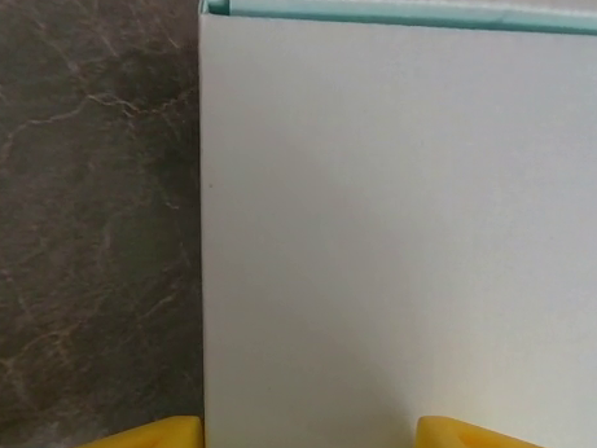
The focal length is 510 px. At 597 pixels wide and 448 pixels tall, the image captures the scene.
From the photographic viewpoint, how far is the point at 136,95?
0.373ft

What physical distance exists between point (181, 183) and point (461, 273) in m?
0.066

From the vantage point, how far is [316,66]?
95 millimetres

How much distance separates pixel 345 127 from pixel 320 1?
2.3 cm

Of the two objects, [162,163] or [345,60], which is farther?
[162,163]

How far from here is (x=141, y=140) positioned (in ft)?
0.374

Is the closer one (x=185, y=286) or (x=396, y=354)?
(x=396, y=354)

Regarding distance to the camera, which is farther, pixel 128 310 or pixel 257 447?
pixel 128 310

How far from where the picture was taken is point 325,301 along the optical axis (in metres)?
0.090

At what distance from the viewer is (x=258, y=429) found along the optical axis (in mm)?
85

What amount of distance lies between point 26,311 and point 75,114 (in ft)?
0.132

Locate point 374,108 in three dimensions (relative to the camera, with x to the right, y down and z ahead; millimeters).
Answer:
(14, -22, 97)

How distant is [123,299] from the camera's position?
0.110 metres

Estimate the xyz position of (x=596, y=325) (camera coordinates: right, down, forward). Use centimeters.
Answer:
(6.0, 2.0, 10.0)

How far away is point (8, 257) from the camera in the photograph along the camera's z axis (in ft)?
0.312

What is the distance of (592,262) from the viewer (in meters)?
0.102

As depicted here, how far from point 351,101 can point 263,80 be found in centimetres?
1.7

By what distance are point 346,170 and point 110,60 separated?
0.057 m

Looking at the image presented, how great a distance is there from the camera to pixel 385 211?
95 millimetres

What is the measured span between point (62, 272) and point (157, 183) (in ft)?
0.093

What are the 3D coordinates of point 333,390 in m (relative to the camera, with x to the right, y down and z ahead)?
(0.006, 0.029, 0.088)
